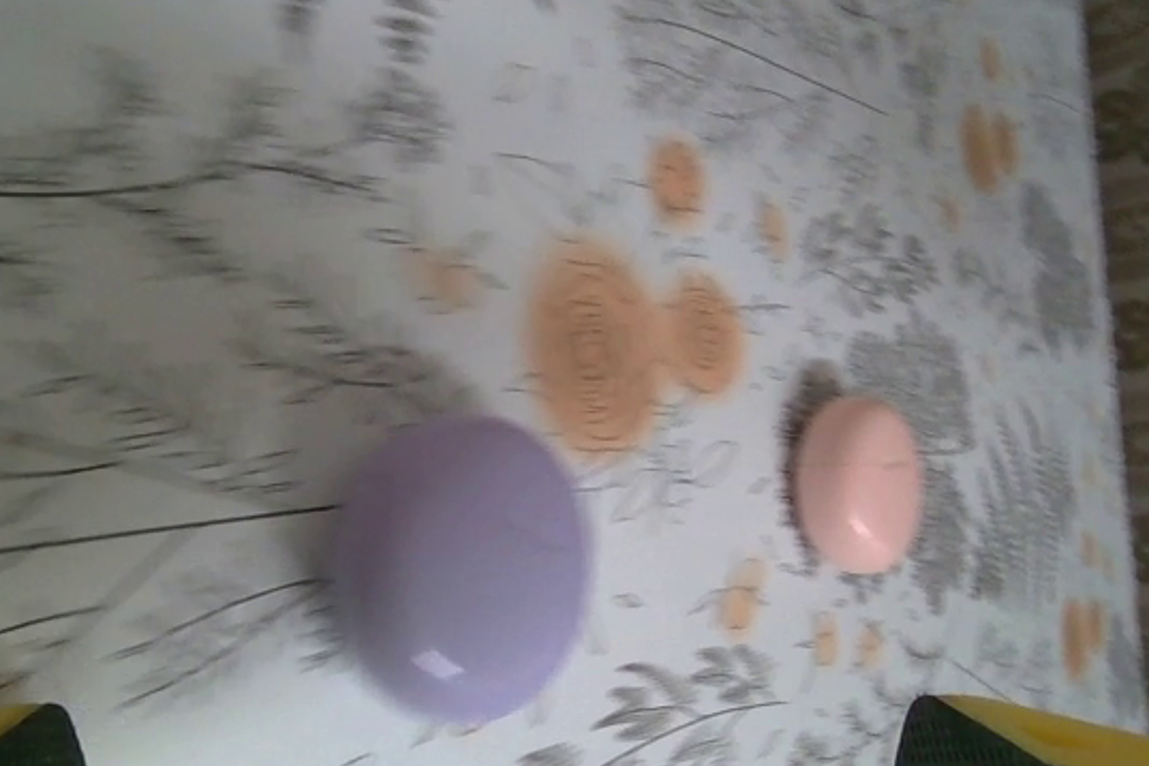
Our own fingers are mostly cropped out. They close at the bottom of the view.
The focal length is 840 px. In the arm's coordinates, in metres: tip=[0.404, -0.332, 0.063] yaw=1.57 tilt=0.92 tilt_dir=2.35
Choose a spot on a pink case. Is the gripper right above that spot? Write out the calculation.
Pink case: at (856, 482)
Where the gripper would land: (288, 695)
Gap right in the image ≈ 0.154 m
Gap up in the image ≈ 0.037 m
Image right, in the arm's axes = (cos(yaw), sin(yaw)) = (cos(1.57), sin(1.57)) = (0.001, 1.000)
Image up, in the arm's axes = (-sin(yaw), cos(yaw)) = (-1.000, 0.001)
Move = gap right × image right + gap up × image up = 0.154 × (0.001, 1.000) + 0.037 × (-1.000, 0.001) = (-0.037, 0.154) m
Goal = tip + move = (0.404, -0.332) + (-0.037, 0.154) = (0.367, -0.178) m
Length of the move = √((-0.037)² + 0.154²) = 0.158 m
Lined up (within 0.02 m)? 0.158 ≥ 0.02, so no
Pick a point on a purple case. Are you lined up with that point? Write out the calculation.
Purple case: at (461, 568)
Where the gripper would land: (288, 695)
Gap right in the image ≈ 0.014 m
Gap up in the image ≈ 0.019 m
Image right, in the arm's axes = (cos(yaw), sin(yaw)) = (cos(1.57), sin(1.57)) = (0.001, 1.000)
Image up, in the arm's axes = (-sin(yaw), cos(yaw)) = (-1.000, 0.001)
Move = gap right × image right + gap up × image up = 0.014 × (0.001, 1.000) + 0.019 × (-1.000, 0.001) = (-0.019, 0.014) m
Goal = tip + move = (0.404, -0.332) + (-0.019, 0.014) = (0.385, -0.318) m
Length of the move = √((-0.019)² + 0.014²) = 0.024 m
Lined up (within 0.02 m)? 0.024 ≥ 0.02, so no
